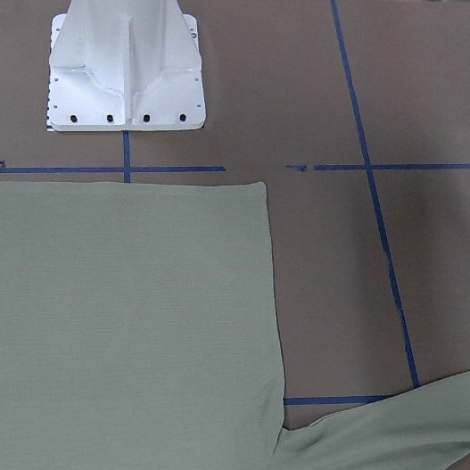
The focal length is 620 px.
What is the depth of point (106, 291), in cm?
90.2
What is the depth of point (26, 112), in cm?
103.5
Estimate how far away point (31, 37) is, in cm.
111.7
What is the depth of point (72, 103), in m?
1.030
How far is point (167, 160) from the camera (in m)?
1.011
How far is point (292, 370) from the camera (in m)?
0.865
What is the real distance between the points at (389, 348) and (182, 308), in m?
0.304
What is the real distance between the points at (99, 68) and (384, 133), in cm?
49.9
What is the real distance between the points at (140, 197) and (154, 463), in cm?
42.0
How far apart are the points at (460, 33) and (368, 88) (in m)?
0.248
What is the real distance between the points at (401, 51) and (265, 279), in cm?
56.7
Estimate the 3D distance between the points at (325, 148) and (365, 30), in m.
0.311
